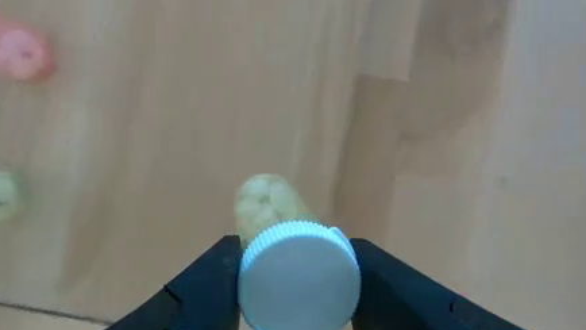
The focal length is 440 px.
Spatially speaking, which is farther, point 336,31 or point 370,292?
point 336,31

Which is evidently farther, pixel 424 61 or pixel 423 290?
pixel 424 61

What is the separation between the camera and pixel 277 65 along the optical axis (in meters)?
0.193

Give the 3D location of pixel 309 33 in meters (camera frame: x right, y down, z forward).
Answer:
(0.007, -0.057, 0.194)

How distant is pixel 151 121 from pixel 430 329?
15.4cm

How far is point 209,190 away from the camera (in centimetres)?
19.1

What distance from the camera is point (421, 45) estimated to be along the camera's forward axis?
0.246 metres

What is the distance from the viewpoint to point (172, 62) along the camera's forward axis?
0.618 ft

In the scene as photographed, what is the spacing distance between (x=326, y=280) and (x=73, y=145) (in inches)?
5.46

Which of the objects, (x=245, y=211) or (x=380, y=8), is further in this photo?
(x=380, y=8)

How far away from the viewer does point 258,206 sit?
14.4cm

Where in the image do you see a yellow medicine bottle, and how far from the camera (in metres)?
(292, 273), 0.099 metres

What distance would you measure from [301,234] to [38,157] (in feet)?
0.469

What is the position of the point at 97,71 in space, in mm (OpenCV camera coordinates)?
(-85, -41, 185)

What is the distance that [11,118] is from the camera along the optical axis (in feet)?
0.597

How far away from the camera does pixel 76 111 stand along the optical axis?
18.5 cm

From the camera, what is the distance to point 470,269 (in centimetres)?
25.1

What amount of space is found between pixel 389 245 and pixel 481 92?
0.321 feet
